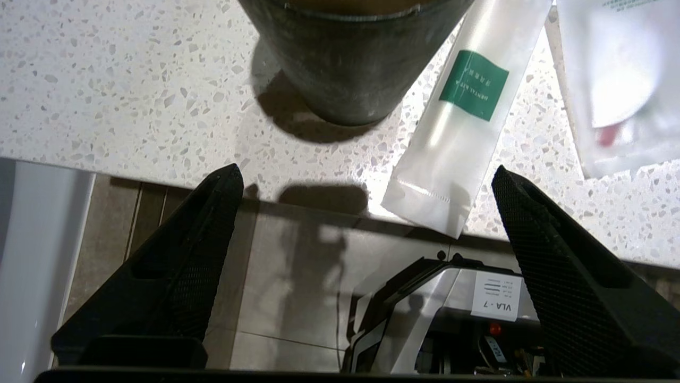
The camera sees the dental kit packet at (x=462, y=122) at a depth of 0.17 m.
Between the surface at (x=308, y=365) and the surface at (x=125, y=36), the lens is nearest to the surface at (x=125, y=36).
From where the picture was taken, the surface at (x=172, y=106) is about 0.18 m away.
